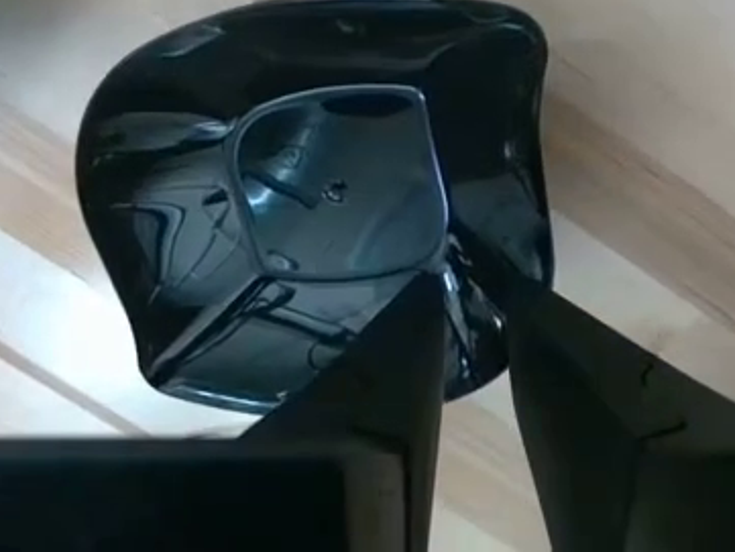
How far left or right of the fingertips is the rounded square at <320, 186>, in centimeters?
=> For the rounded square at <320, 186>: 2.6 cm left.
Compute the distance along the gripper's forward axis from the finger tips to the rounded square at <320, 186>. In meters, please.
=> Around 0.011 m forward.
